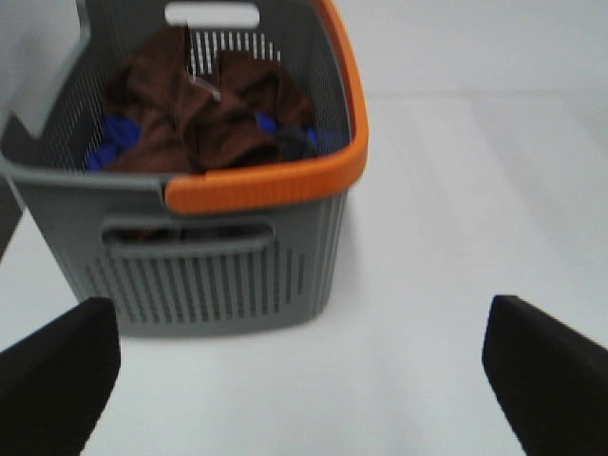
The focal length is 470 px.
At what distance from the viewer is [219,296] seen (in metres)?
0.388

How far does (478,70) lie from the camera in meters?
0.826

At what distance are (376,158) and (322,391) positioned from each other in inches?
13.22

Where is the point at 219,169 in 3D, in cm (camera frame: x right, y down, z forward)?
(-7.5, -3.4, 42.7)

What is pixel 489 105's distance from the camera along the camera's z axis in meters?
0.745

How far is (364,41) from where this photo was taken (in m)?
0.887

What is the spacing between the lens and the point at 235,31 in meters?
0.595

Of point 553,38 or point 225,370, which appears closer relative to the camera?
point 225,370

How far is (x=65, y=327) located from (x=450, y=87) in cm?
77.5

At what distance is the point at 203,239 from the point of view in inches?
14.28

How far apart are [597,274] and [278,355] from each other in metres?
0.350

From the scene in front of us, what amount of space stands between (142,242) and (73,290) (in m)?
0.088

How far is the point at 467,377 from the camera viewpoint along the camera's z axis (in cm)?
41.6

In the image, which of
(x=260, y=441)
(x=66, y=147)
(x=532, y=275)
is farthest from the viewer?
(x=532, y=275)

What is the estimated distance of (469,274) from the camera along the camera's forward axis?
49.9 cm

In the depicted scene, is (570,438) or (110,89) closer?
(570,438)

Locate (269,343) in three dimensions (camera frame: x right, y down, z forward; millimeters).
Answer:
(-30, 125, 432)

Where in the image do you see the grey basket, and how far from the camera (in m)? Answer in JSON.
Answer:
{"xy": [228, 275], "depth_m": 0.370}

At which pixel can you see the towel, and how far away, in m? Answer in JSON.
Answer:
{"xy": [204, 118], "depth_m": 0.443}

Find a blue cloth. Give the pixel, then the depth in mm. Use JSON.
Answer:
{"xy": [106, 146], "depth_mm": 492}
